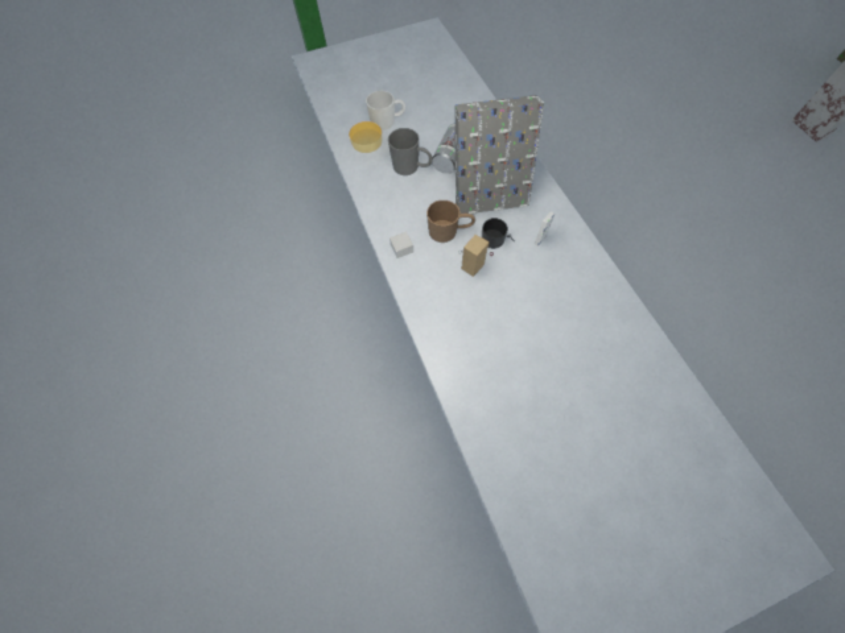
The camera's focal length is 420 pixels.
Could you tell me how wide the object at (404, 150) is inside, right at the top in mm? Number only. 74
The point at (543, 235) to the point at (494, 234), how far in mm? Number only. 116
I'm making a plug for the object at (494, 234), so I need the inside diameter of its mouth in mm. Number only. 56
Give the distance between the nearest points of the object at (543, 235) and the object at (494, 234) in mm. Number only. 69
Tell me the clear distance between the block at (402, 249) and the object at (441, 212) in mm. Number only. 51
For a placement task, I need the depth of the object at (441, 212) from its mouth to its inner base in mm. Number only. 69
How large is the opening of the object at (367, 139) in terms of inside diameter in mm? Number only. 88
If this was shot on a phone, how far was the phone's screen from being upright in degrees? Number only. 64
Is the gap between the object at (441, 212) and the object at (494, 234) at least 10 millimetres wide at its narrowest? yes
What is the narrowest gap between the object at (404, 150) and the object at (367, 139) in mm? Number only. 61
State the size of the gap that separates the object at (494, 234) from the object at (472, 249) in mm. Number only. 42
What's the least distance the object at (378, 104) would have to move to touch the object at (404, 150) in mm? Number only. 107
